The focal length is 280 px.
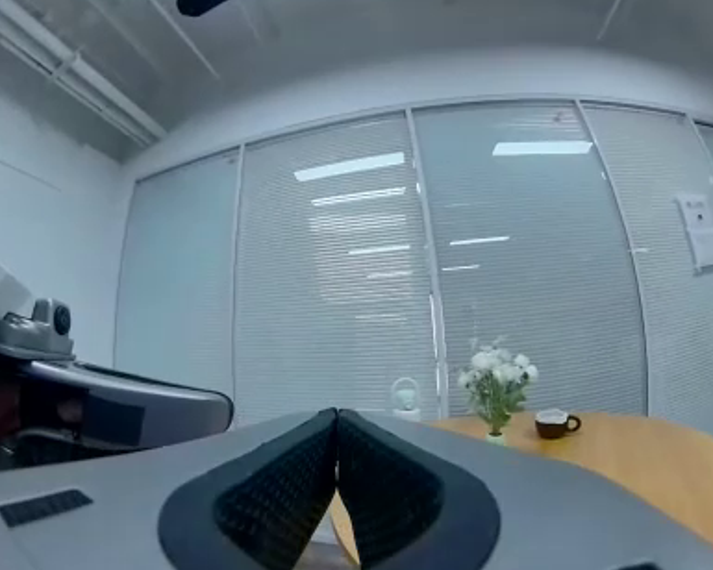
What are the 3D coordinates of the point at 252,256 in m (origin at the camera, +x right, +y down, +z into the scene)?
(-0.580, -0.160, 1.490)

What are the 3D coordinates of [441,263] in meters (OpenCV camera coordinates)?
(0.407, -0.101, 1.305)

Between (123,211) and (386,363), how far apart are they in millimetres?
2275

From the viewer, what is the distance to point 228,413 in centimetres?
12.4

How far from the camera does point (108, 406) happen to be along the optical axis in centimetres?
9.0

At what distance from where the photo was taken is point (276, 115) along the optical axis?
5.365ft

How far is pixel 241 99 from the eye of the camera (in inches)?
68.10

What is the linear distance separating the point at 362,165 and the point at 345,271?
1.985ft

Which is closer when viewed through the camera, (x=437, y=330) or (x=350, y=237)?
(x=437, y=330)

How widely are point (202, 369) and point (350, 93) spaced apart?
1910 millimetres

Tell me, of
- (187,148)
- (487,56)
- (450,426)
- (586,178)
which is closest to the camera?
(450,426)

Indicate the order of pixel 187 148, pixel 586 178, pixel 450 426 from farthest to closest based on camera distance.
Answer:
pixel 187 148 > pixel 586 178 > pixel 450 426

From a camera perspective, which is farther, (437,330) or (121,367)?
(121,367)

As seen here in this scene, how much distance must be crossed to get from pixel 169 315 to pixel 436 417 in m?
1.623

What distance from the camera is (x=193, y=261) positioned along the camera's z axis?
5.124 ft

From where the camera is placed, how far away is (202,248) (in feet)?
5.121

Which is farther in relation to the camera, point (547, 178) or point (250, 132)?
point (250, 132)

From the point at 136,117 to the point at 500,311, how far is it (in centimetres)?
274.4

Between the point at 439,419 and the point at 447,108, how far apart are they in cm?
167.3

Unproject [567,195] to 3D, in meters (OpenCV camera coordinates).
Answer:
(1.107, -0.460, 1.233)

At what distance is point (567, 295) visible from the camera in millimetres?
1164

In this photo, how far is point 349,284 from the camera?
136.8 centimetres

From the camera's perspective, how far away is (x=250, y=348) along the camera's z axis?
4.598ft
